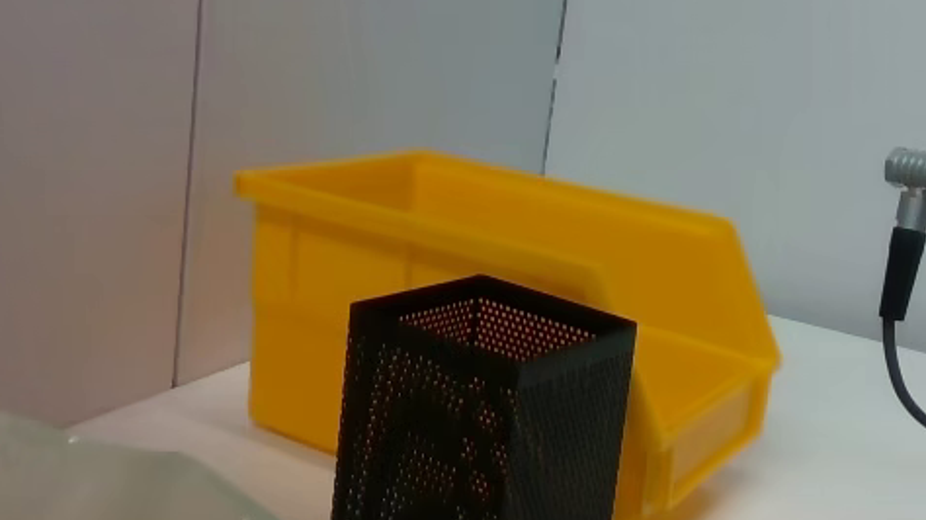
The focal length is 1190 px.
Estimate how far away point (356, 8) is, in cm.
65.7
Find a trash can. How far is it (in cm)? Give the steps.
Position in the image: (516, 300)
Edges: (336, 459), (614, 490)
Size in the image = √((614 − 336)² + (490 − 459)²) = 280 px
True size ≈ 9.6 cm
Distance = focal length × true size / size in the image = 1190 × 9.6 / 280 = 40.8 cm
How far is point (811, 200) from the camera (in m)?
0.85
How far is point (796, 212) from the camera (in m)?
0.86
